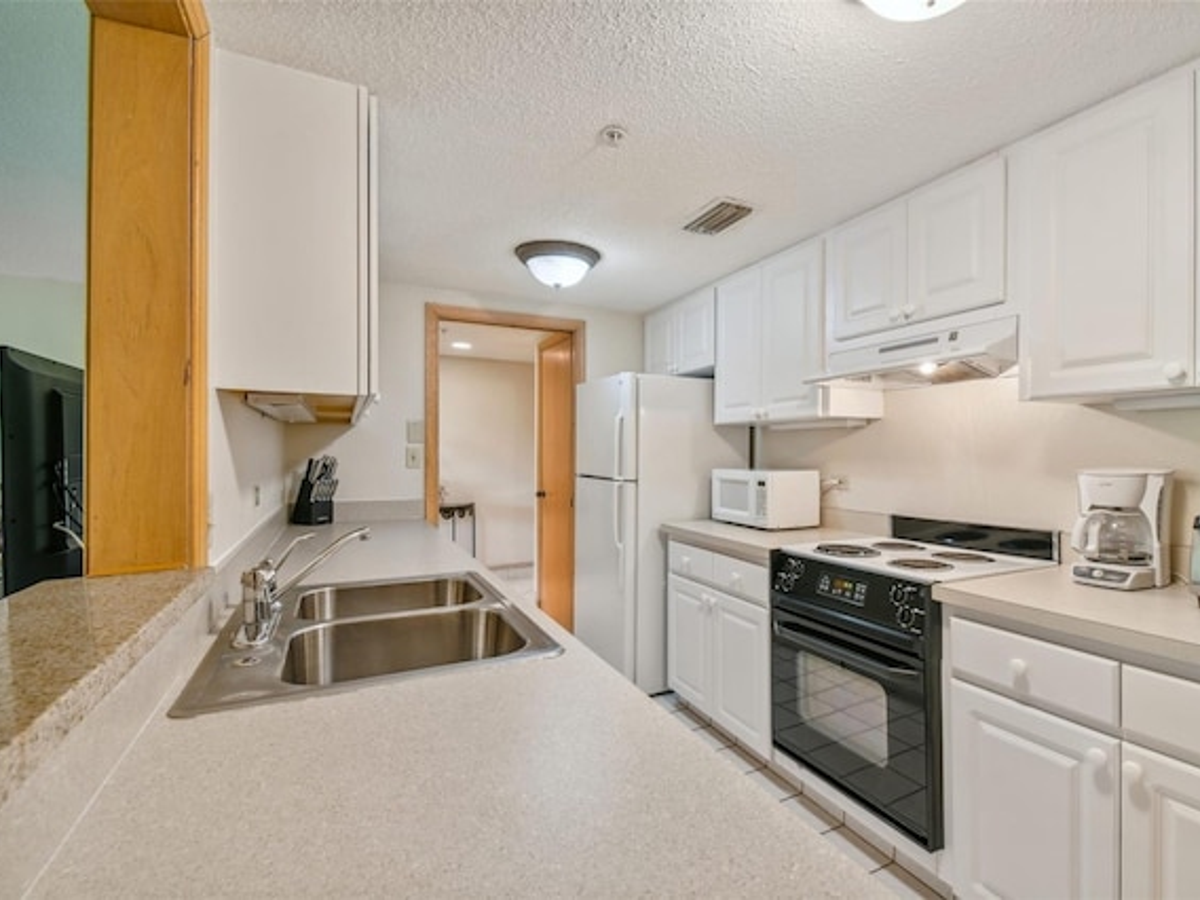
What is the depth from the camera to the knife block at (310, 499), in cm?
284.4
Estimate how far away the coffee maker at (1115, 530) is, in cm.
158.0
